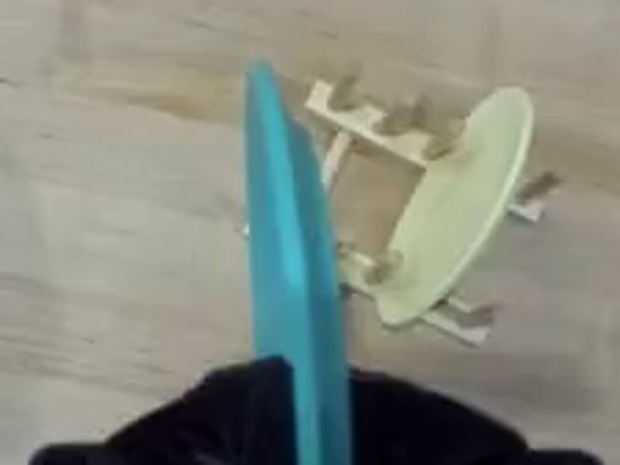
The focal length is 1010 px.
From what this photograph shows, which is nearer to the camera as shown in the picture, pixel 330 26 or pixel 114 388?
pixel 114 388

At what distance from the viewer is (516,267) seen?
50.5 cm

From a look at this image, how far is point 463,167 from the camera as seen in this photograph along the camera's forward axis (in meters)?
0.445

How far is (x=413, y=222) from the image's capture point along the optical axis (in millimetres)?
475

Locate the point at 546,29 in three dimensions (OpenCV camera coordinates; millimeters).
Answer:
(121, -104, 528)

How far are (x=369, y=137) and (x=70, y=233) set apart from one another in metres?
0.150

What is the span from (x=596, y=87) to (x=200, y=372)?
248 mm

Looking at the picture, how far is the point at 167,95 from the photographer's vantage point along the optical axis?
1.635 feet

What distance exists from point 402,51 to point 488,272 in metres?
0.119

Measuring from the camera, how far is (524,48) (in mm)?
525

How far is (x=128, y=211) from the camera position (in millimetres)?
486

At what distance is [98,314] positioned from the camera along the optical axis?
1.563ft

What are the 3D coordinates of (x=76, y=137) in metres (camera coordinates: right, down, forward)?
(-0.112, -0.045, 0.490)

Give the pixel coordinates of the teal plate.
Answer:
(300, 283)

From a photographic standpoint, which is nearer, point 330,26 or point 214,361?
point 214,361

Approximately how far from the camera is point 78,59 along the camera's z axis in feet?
1.628

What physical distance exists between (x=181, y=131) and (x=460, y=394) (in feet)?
0.614
